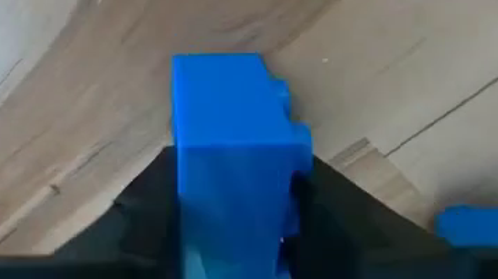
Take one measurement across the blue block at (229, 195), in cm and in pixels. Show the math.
Real size ≈ 2.0 cm
Opposite edges: (179, 195), (289, 195)
Size in pixels = 289 − 179 = 110 px
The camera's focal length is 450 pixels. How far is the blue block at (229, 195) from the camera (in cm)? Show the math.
Depth = focal length × real size / size in pixels = 450 × 2.0 / 110 = 8.2 cm
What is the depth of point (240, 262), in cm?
8.8
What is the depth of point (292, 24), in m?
0.094
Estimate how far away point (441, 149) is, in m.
0.108
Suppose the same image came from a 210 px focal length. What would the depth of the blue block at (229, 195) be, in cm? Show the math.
Depth = focal length × real size / size in pixels = 210 × 2.0 / 110 = 3.8 cm
